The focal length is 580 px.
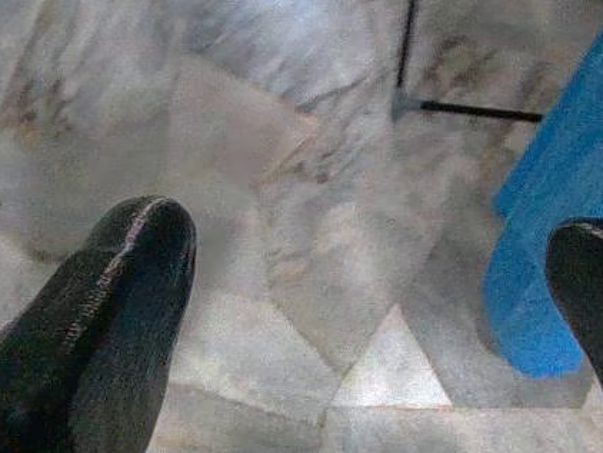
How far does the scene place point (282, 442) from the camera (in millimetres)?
772

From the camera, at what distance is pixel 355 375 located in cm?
82.4

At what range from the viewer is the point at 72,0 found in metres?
1.238

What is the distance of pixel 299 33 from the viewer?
48.67 inches

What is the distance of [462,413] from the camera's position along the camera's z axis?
801 millimetres

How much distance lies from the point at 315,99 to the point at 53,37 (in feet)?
1.746

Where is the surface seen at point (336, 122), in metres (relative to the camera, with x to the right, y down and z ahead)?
(0.067, -0.198, 1.092)

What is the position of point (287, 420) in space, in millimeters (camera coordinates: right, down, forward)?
(-17, 259, 786)

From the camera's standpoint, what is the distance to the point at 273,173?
1.011 metres

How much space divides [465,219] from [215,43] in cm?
62.4

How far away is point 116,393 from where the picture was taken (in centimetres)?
7.2

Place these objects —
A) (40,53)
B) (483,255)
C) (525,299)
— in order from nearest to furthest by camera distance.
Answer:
(525,299) < (483,255) < (40,53)

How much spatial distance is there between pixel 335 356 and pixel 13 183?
1.918 feet

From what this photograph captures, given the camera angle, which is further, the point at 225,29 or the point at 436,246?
the point at 225,29

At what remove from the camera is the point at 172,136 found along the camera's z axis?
3.422 ft

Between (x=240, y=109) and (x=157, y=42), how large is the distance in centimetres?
25.2

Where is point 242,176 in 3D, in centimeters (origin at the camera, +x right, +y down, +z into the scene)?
(-10.0, -8.6, 100.2)

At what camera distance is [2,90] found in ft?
3.531

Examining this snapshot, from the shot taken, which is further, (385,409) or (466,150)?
(466,150)

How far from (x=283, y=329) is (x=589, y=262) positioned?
0.784 metres

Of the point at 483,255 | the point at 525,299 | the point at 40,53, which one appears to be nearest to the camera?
the point at 525,299

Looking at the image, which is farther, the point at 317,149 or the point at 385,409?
the point at 317,149

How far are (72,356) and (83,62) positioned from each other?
1188 millimetres
